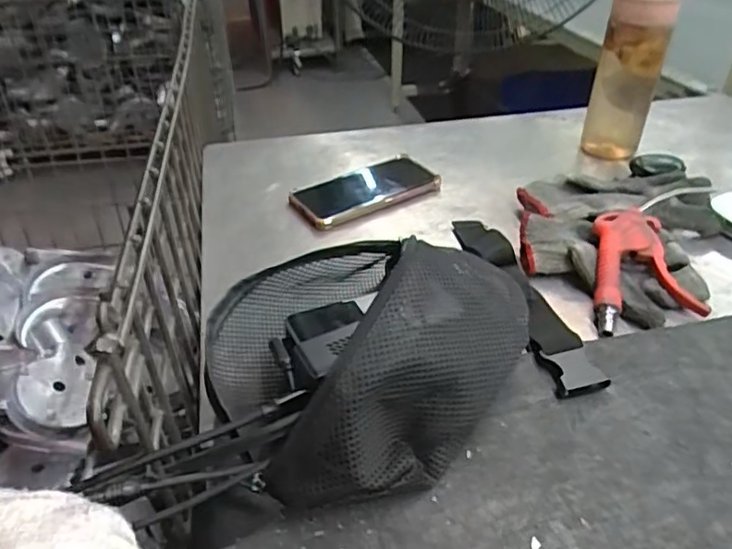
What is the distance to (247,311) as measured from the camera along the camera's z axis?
46.2 cm

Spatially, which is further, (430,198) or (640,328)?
(430,198)

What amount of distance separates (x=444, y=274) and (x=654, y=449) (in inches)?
7.16

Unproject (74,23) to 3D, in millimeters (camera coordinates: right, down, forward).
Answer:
(-1014, -872, 2052)

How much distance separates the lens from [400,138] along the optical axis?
0.81 m

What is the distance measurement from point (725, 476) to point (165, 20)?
6.455 ft

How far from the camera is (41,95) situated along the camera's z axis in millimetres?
2141

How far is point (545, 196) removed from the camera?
2.076 feet

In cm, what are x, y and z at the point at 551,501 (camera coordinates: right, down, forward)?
(11.3, 13.9, 36.2)

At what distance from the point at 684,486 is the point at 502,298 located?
167 mm

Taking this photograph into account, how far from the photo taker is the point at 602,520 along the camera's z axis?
351 millimetres

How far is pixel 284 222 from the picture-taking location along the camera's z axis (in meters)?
0.62

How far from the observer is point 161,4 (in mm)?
1920

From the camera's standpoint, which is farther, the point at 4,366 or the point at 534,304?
the point at 4,366

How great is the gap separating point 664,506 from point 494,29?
1.18 m

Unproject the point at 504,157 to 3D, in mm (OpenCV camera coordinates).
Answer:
(179, -151, 764)

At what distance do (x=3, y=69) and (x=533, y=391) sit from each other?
228.2 centimetres

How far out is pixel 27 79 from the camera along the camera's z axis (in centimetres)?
210.3

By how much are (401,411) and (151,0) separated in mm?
1987

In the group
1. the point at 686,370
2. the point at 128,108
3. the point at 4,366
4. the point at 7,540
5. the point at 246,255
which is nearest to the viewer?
the point at 7,540

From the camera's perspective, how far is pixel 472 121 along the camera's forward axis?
2.836 feet

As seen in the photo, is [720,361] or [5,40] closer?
[720,361]

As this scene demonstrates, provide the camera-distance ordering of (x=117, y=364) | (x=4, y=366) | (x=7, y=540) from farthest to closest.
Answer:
1. (x=4, y=366)
2. (x=117, y=364)
3. (x=7, y=540)
